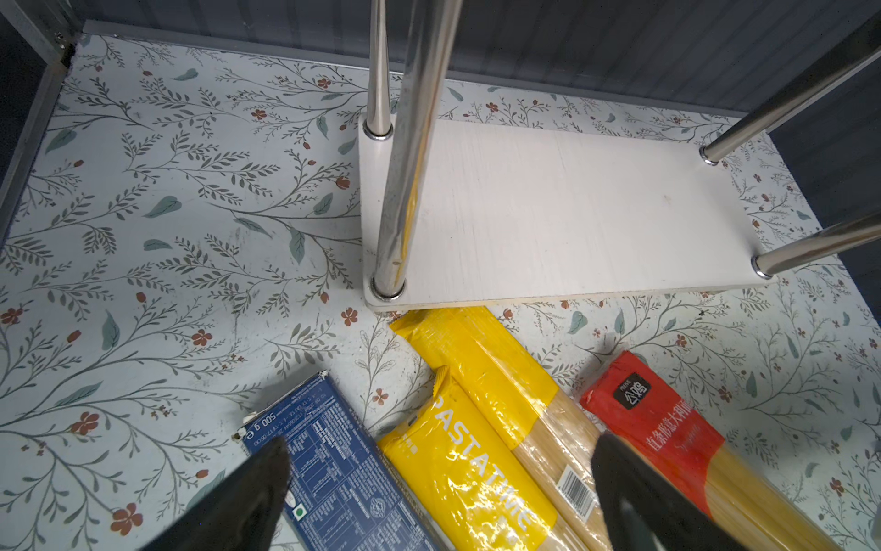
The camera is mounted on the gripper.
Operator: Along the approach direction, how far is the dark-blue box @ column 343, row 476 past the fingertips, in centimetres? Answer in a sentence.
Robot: Along the tool axis, the dark-blue box @ column 343, row 476 sits beyond the tool tip by 8.8cm.
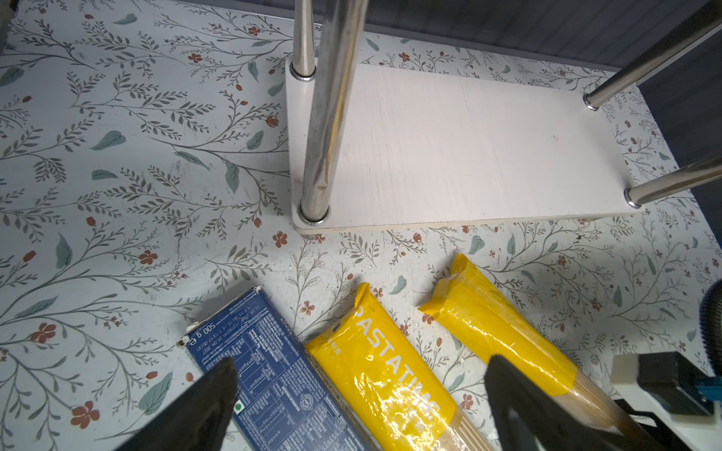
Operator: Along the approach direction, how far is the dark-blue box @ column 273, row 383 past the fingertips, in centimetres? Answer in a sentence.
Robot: Along the tool axis, the dark-blue box @ column 273, row 383 sits beyond the tool tip by 8.2cm.
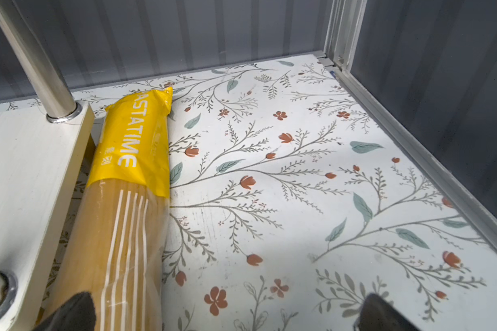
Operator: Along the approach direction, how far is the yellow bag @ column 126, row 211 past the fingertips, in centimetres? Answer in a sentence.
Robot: Along the tool axis, the yellow bag @ column 126, row 211 sits beyond the tool tip by 10.1cm.
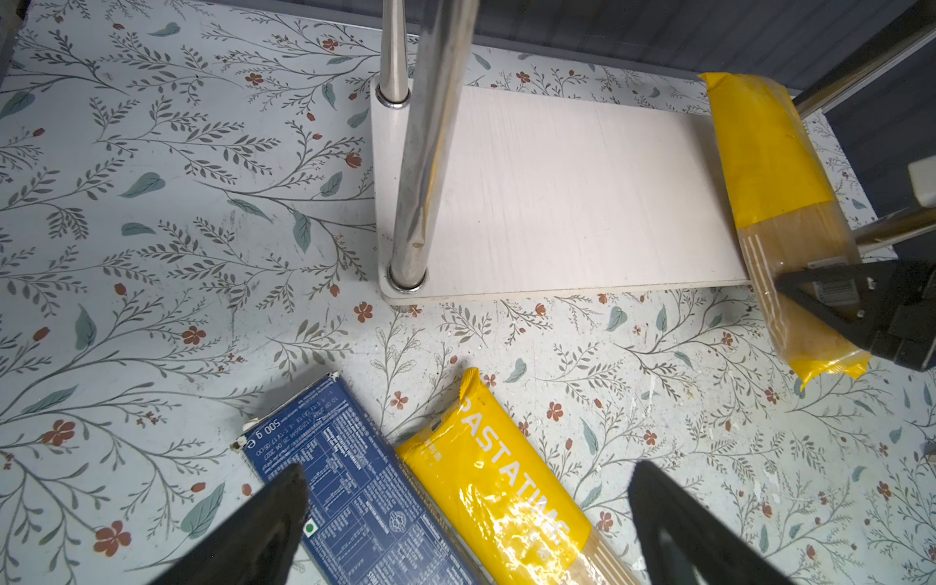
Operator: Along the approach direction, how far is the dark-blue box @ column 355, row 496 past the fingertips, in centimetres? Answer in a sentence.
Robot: Along the tool axis, the dark-blue box @ column 355, row 496 sits beyond the tool tip by 8.3cm.
